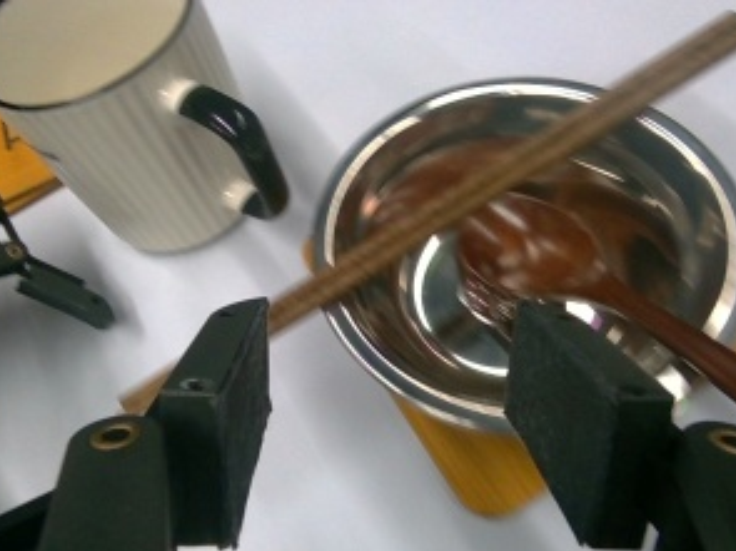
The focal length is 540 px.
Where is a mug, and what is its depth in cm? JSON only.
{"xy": [101, 73], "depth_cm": 18.2}
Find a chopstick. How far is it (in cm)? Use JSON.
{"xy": [585, 125], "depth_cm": 18.3}
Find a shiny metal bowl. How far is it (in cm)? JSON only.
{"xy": [405, 325], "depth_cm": 21.2}
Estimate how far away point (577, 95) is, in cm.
20.0
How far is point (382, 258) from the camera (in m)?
0.175
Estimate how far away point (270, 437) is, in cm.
21.2
